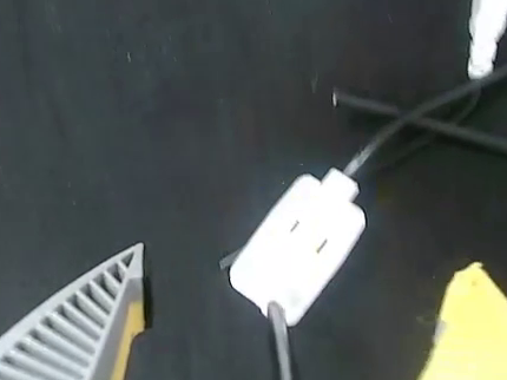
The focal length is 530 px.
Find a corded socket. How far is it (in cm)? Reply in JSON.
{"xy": [314, 231], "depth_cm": 19.6}
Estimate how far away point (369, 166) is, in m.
0.213
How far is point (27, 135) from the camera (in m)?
0.232
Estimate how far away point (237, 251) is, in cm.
21.6
